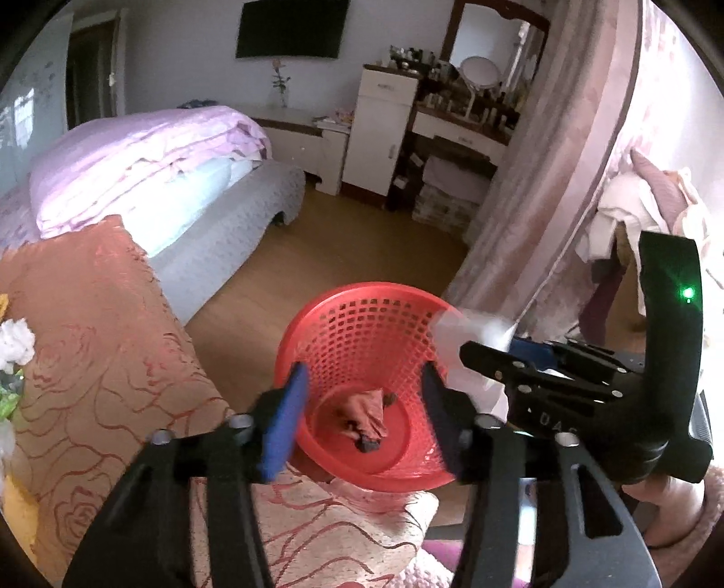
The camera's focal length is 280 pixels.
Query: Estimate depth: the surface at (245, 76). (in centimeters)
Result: 151.1 cm
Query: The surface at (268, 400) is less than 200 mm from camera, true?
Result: yes
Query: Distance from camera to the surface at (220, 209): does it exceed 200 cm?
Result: no
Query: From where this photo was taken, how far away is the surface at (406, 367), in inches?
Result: 14.1 in
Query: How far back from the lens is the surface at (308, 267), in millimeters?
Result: 1093 mm
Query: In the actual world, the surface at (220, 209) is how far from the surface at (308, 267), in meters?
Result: 0.421 m
